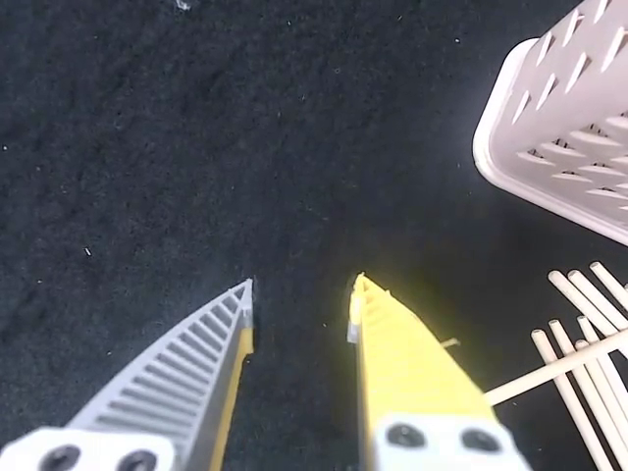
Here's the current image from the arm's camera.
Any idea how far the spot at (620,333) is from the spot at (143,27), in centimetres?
Around 24.6 cm.
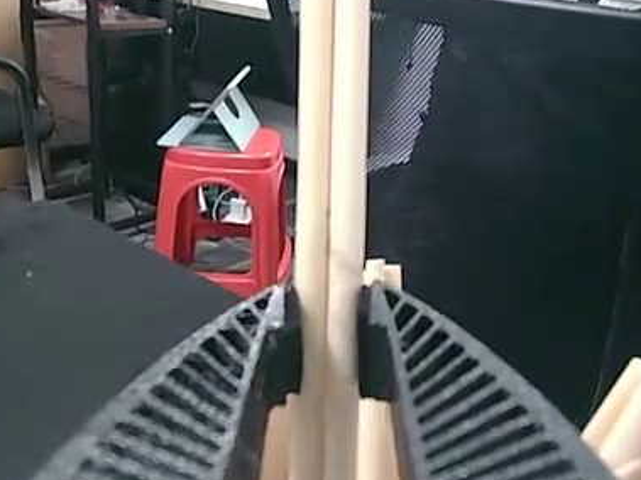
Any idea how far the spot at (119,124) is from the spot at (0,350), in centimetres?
Around 191.9 cm.
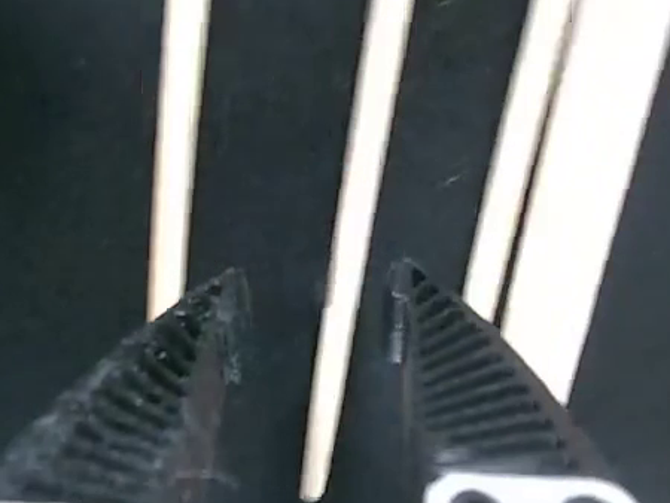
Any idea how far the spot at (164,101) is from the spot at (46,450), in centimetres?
Around 7.2 cm.
